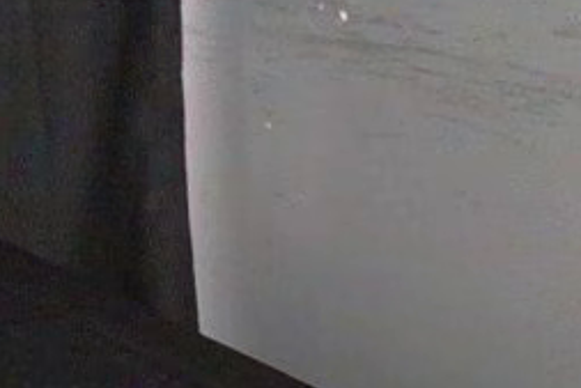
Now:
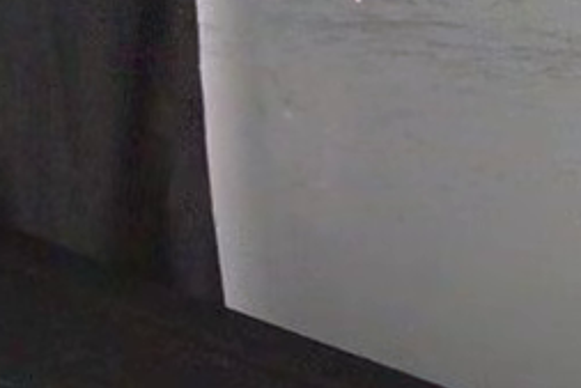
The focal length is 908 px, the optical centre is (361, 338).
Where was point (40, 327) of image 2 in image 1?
[23, 354]
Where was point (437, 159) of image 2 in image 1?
[416, 182]
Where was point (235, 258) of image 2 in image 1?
[208, 260]
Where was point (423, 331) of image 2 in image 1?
[394, 348]
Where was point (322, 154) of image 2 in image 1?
[301, 167]
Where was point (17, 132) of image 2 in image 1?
out of view
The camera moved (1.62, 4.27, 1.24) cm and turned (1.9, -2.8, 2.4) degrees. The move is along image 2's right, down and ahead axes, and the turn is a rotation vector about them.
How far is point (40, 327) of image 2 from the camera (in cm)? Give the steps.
Match in image 1: (23, 354)
Lens distortion: small
Without the rotation = (23, 354) rotated by (-1.9, 2.8, -2.4) degrees = (74, 397)
Disparity in y = 397 - 327 = 70 px
Pixels from centre = 397 - 338 = 59 px
Depth = (focal length * move down - pixels from centre * move ahead) / disparity = (908 * 4.27 - 59 * 1.24) / 70 = (3877.16 - 73.16) / 70 = 3804 / 70 = 54.3 cm
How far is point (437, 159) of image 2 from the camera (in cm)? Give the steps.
Match in image 1: (416, 182)
Lens distortion: small
Without the rotation = (416, 182) rotated by (-1.9, 2.8, -2.4) degrees = (454, 209)
Disparity in y = 209 - 159 = 50 px
Pixels from centre = 209 - 338 = -129 px
Depth = (focal length * move down - pixels from centre * move ahead) / disparity = (908 * 4.27 - (-129) * 1.24) / 50 = (3877.16 - (-159.96)) / 50 = 4037.12 / 50 = 80.7 cm
